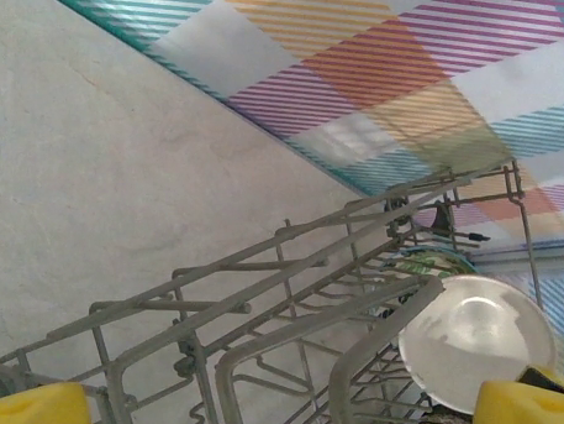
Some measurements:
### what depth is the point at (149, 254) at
13.9 inches.

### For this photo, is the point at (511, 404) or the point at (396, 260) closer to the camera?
The point at (511, 404).

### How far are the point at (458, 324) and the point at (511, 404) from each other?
13.7 inches.

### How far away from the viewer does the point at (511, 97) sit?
16.4 inches.

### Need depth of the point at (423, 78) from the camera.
15.9 inches.

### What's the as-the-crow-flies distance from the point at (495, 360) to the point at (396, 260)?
5.8 inches.

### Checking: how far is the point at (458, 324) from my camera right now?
15.9 inches.

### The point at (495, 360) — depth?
15.2 inches.

